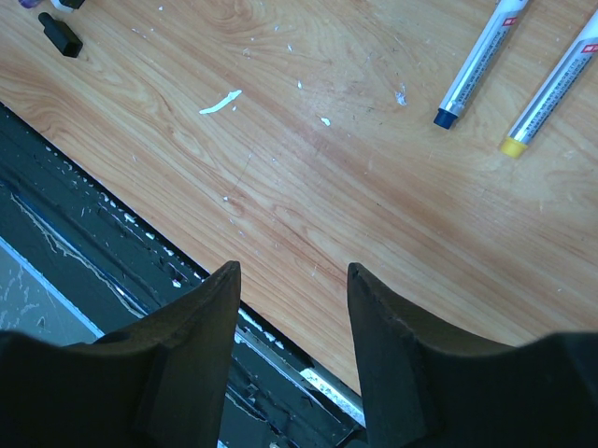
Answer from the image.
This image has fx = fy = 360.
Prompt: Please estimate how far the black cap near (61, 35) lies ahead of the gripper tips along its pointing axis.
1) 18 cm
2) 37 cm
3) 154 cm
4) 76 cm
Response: 1) 18 cm

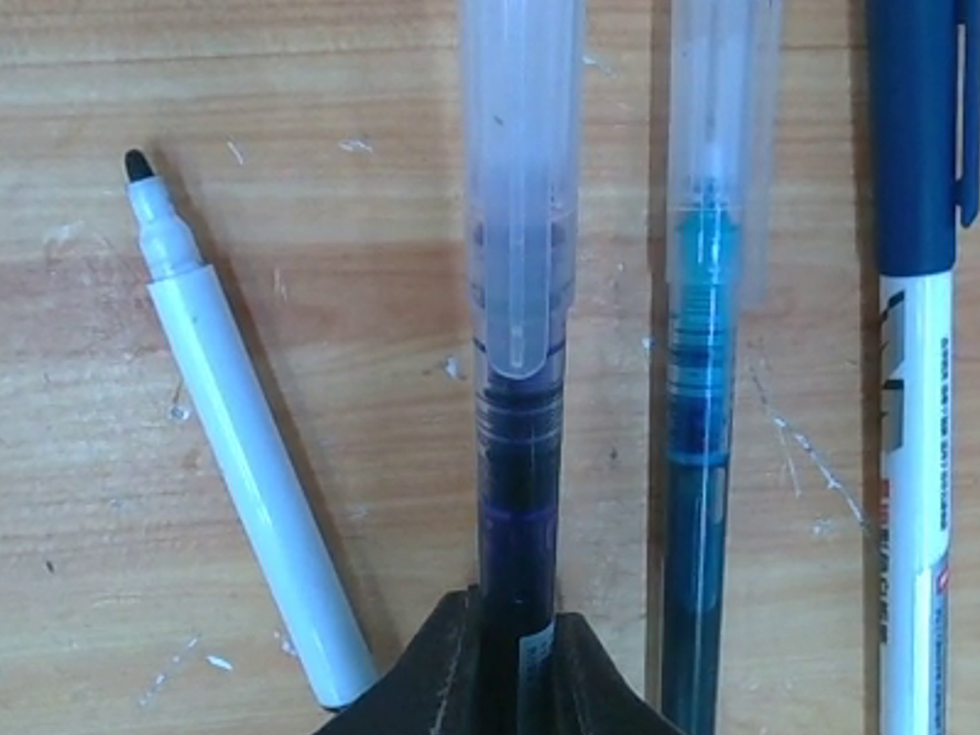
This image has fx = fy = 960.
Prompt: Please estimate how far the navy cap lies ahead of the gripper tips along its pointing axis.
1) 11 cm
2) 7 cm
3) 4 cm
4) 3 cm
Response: 3) 4 cm

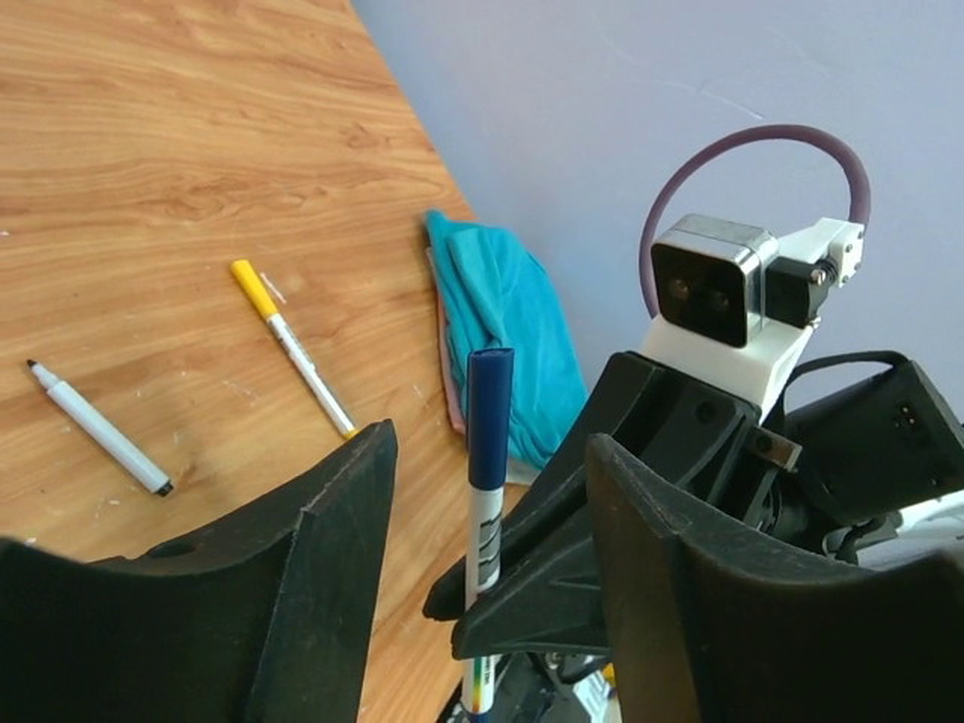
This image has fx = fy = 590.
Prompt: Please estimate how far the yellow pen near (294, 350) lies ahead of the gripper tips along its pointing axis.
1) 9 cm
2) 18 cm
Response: 2) 18 cm

